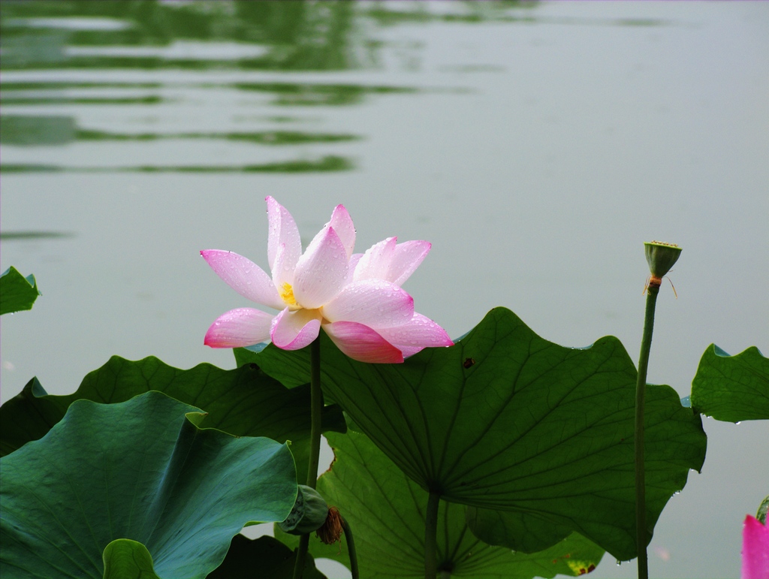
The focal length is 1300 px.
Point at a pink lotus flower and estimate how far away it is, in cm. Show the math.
Location: (325, 294)
Opposite edges: (205, 259), (447, 335)
Size in pixels = sqrt((447 - 205)**2 + (335 - 259)**2) = 254 px
Physical size ~ 20.2 cm
Distance from the camera = focal length * physical size / size in pixels = 1300 * 20.2 / 254 = 103.4 cm
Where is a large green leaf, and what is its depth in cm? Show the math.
Location: (520, 428)
Opposite edges: (256, 354), (699, 468)
Size in pixels = sqrt((699 - 256)**2 + (468 - 354)**2) = 457 px
Physical size ~ 40.4 cm
Distance from the camera = focal length * physical size / size in pixels = 1300 * 40.4 / 457 = 114.9 cm
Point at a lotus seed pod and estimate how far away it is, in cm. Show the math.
Location: (306, 513)
Opposite edges: (291, 534), (318, 493)
Size in pixels = sqrt((318 - 291)**2 + (534 - 493)**2) = 49 px
Physical size ~ 3.7 cm
Distance from the camera = focal length * physical size / size in pixels = 1300 * 3.7 / 49 = 98.2 cm
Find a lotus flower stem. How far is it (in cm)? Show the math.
Location: (315, 411)
Opposite edges: (313, 487), (316, 338)
Size in pixels = sqrt((316 - 313)**2 + (487 - 338)**2) = 149 px
Physical size ~ 11.9 cm
Distance from the camera = focal length * physical size / size in pixels = 1300 * 11.9 / 149 = 103.8 cm
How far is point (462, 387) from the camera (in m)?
1.131
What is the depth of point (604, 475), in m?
1.157
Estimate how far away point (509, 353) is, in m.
1.126
